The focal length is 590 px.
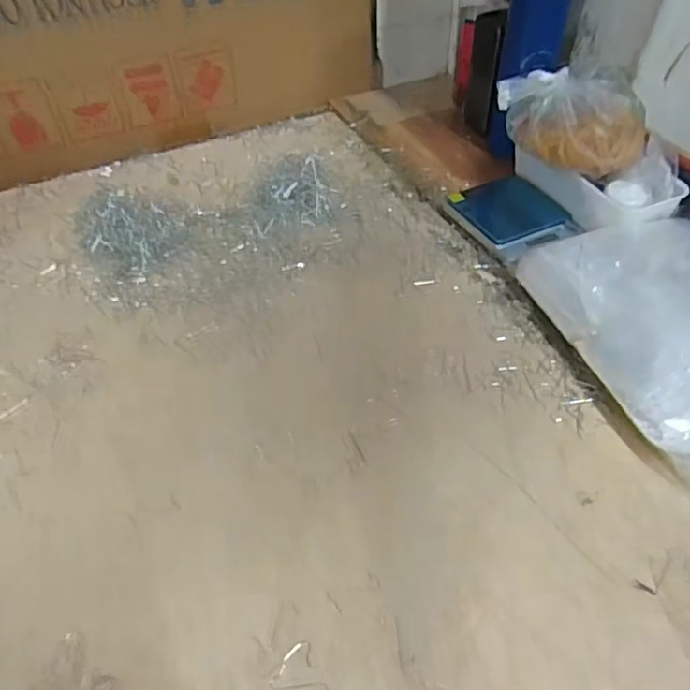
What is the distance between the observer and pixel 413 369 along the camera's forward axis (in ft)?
1.71

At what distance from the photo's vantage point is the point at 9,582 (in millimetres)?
398

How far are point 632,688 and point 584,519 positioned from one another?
12.0 centimetres

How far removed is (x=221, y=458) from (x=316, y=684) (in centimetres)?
19.5

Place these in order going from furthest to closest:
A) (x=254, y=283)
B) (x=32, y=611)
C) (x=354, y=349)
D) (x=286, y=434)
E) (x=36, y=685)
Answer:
(x=254, y=283), (x=354, y=349), (x=286, y=434), (x=32, y=611), (x=36, y=685)

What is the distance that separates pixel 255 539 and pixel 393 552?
10.1 centimetres

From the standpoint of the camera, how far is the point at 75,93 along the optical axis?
0.72 metres

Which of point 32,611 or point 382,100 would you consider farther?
point 382,100

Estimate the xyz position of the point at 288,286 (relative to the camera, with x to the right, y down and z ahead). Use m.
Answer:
(-0.054, -0.056, 0.608)

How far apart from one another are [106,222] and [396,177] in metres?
0.33

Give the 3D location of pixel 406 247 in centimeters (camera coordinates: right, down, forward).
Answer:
(6.8, -10.1, 64.4)

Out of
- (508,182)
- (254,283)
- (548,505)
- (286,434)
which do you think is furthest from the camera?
(508,182)

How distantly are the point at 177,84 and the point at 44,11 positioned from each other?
0.15 m

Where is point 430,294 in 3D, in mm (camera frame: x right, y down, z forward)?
(86, -48, 593)

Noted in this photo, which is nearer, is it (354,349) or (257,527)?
(257,527)

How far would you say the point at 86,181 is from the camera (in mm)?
753

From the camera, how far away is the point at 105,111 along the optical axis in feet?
2.46

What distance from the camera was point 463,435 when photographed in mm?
470

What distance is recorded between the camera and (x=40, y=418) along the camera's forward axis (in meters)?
0.50

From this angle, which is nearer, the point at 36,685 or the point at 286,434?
the point at 36,685

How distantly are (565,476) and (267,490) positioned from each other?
9.19 inches

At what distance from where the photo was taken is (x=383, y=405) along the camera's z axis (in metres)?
0.49

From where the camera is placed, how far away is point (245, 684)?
0.34 m
